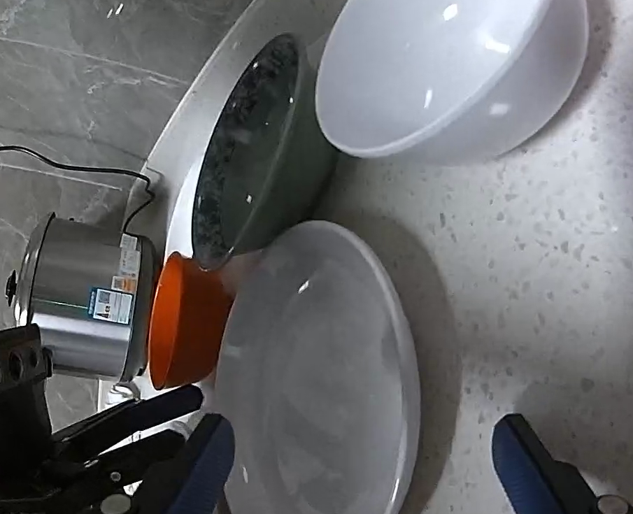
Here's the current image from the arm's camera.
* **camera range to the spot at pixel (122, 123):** 0.526 m
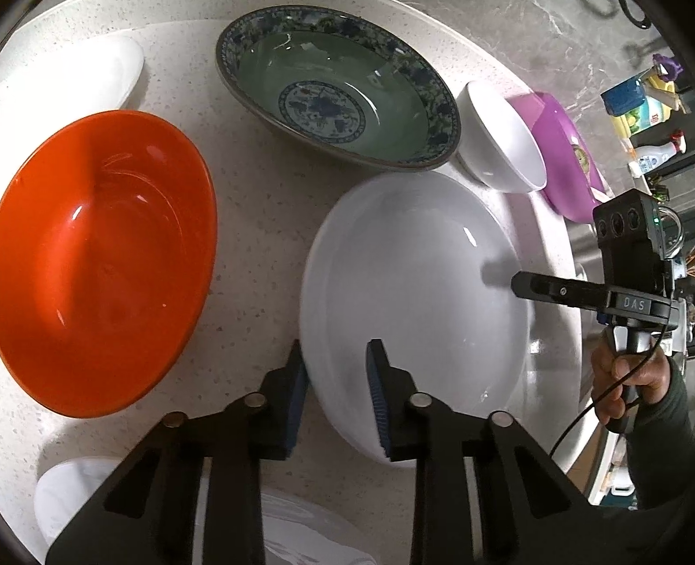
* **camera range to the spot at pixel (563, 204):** 0.323 m
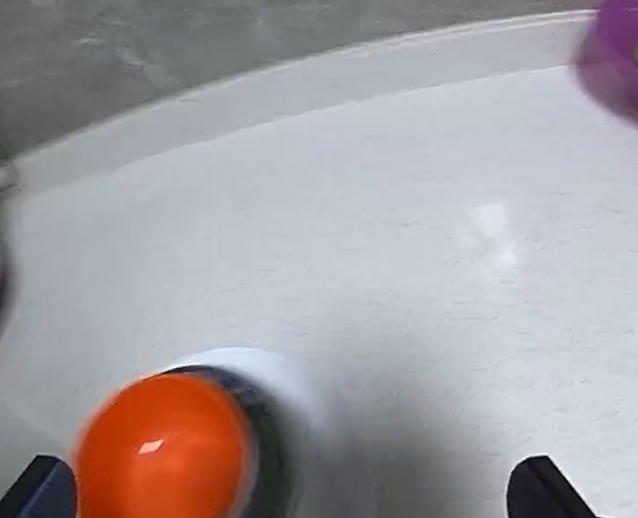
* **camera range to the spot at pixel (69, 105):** 0.591 m
